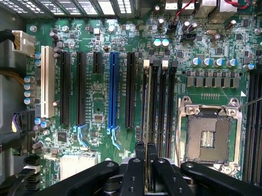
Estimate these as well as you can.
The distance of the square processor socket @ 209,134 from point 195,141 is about 1.9 cm.
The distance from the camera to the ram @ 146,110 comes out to 19.6 cm.
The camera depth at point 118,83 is 19.9 cm.
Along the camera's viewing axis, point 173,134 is 19.6 cm out.
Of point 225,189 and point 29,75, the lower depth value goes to point 225,189.
